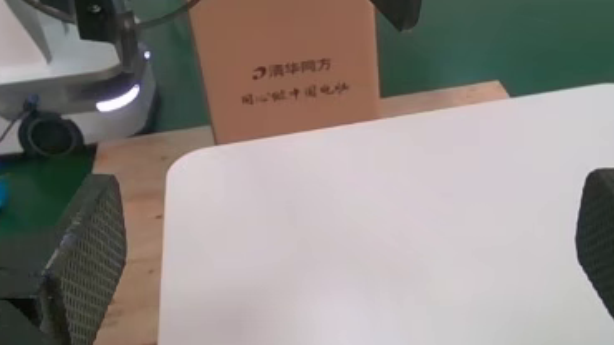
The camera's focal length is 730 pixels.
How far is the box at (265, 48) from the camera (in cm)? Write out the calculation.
Real span: about 31.7 cm
Edge pixels: (200, 59), (375, 31)
Span in pixels = sqrt((375 - 200)^2 + (59 - 31)^2) = 177 px
Distance from the camera = focal length * real span / span in pixels = 730 * 31.7 / 177 = 130.7 cm
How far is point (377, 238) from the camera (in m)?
0.609
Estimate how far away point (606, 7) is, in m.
2.143
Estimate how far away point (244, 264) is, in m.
0.598
